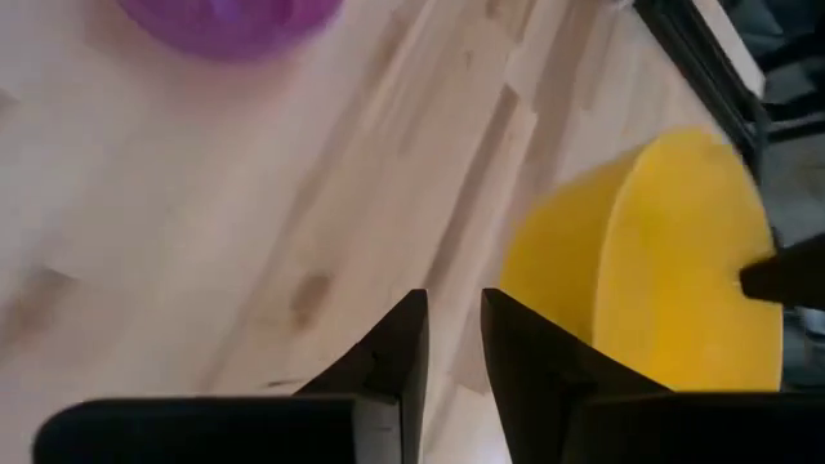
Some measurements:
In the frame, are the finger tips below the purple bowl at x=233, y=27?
yes
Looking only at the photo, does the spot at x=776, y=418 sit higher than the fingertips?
no
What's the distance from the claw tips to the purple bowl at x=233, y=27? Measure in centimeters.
21.2
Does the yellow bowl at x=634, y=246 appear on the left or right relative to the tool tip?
right
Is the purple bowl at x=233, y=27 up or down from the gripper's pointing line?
up
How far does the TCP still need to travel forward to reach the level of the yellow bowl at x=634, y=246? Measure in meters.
0.065
